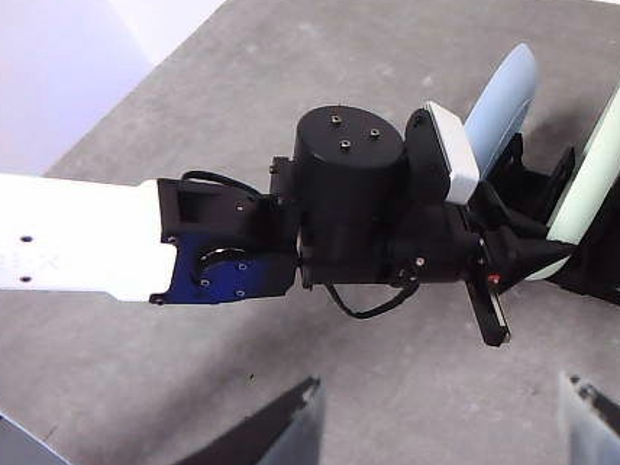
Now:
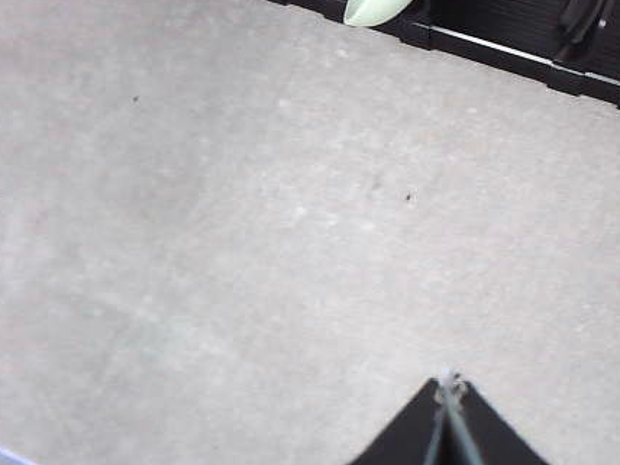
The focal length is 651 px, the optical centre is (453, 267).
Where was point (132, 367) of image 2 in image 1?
out of view
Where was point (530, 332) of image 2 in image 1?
out of view
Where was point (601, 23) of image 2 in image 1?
out of view
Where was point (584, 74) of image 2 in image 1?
out of view
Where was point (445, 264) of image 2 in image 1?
hidden
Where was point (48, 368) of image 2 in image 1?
out of view
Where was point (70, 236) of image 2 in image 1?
hidden
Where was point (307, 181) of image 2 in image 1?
[482, 385]
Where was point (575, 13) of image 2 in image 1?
out of view
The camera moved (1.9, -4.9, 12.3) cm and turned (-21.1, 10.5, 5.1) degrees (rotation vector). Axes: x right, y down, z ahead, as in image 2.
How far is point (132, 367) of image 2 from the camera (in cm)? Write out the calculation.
Same point in image 1: out of view, so can't triangulate
Depth ≈ 43.5 cm
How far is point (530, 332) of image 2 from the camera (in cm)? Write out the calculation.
Same point in image 1: out of view, so can't triangulate
Depth ≈ 42.4 cm
